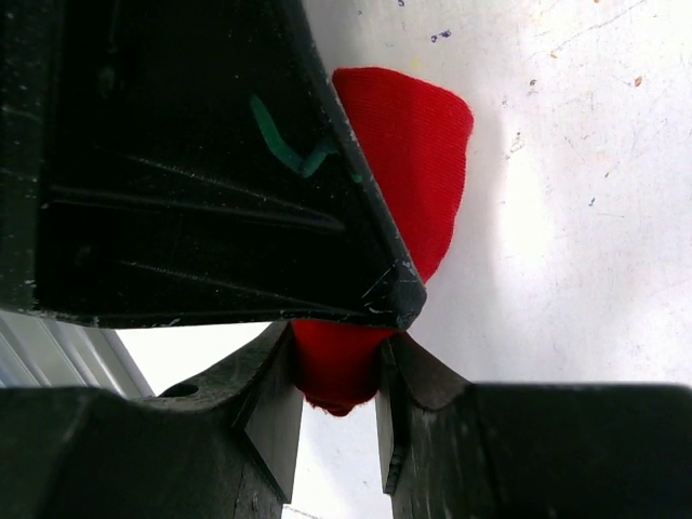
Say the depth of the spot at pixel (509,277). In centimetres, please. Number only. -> 16.5
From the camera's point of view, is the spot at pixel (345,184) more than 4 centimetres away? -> Yep
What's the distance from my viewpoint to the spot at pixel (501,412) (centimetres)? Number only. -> 3.3
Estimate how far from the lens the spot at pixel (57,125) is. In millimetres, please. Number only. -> 55
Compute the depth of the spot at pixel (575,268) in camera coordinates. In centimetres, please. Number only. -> 16.0
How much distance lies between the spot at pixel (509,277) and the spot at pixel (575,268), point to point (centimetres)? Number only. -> 2.4
